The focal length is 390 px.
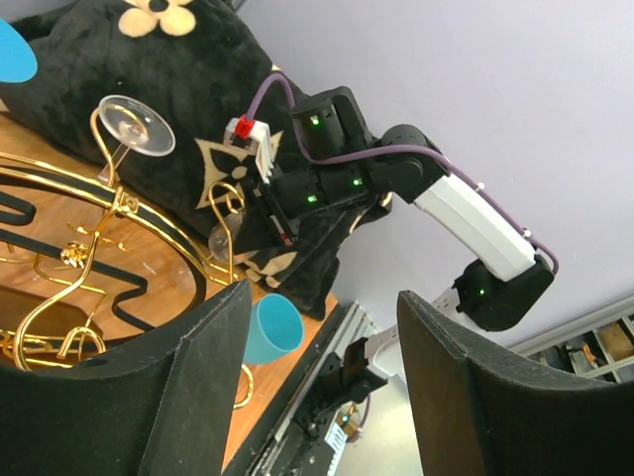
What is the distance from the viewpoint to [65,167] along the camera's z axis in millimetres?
601

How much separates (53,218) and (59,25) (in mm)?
272

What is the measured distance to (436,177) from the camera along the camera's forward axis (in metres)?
0.431

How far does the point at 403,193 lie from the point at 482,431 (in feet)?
1.290

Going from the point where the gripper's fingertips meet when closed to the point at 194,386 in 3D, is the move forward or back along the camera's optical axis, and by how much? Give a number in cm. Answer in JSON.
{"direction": "back", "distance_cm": 6.3}

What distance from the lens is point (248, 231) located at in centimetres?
50.4

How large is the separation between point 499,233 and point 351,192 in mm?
187

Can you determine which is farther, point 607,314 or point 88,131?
point 607,314

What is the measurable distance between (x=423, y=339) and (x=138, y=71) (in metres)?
0.575

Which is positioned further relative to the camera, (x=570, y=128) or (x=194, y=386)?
(x=570, y=128)

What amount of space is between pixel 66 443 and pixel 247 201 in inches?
17.04

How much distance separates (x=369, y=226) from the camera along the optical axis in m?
0.941

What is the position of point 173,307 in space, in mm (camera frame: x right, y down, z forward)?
(-236, 105, 609)

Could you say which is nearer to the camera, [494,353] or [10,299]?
[494,353]

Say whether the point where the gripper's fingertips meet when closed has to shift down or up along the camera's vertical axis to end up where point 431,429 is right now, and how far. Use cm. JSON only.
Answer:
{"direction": "down", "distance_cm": 2.9}

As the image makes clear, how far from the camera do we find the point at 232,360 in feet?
0.395

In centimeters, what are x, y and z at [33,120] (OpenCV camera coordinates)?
(-42.1, -17.6, 55.5)

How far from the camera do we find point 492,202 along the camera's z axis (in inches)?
18.74

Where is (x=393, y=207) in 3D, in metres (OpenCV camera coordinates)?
(0.165, -0.079, 0.907)

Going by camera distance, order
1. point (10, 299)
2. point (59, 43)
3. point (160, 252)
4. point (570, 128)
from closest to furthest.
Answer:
point (10, 299) → point (59, 43) → point (160, 252) → point (570, 128)

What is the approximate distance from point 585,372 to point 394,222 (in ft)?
17.137

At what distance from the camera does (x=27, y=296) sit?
453 millimetres

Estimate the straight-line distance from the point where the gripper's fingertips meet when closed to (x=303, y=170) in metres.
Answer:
0.333

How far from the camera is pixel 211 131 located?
57.5cm

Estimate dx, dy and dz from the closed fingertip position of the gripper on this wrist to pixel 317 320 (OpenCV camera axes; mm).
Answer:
(-12, 157, 712)

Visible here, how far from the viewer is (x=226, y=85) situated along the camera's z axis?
0.572 m

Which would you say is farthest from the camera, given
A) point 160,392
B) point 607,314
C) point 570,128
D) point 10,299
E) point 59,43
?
point 607,314
